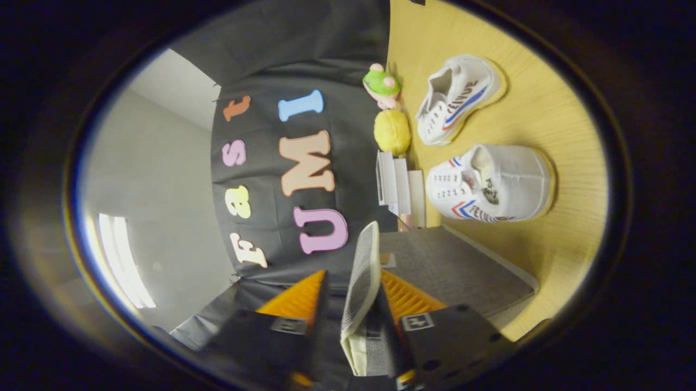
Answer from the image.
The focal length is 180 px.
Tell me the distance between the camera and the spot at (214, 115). approx. 82.7 centimeters
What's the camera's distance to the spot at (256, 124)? approx. 84.0 centimeters
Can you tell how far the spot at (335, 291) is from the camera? approx. 91.8 centimeters
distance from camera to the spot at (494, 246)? approx. 18.1 centimeters
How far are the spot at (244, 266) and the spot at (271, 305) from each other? approx. 118.6 centimeters
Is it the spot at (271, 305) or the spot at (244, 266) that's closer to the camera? the spot at (271, 305)
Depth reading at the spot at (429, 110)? approx. 21.2 centimeters
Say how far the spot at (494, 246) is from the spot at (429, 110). approx. 24.5 centimeters
